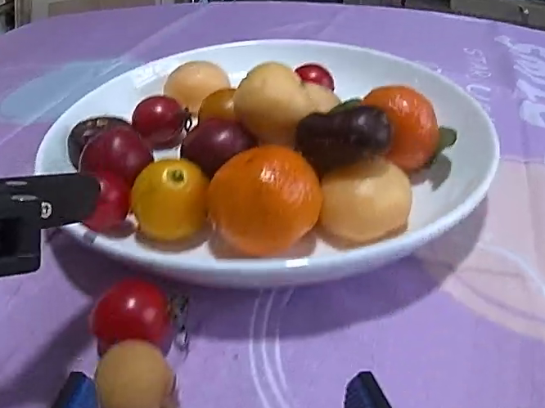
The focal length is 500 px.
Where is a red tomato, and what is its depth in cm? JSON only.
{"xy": [134, 307], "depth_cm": 18.8}
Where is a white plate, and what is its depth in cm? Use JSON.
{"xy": [357, 68], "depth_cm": 33.7}
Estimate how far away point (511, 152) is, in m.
0.288
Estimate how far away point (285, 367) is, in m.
0.189
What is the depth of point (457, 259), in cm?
22.1
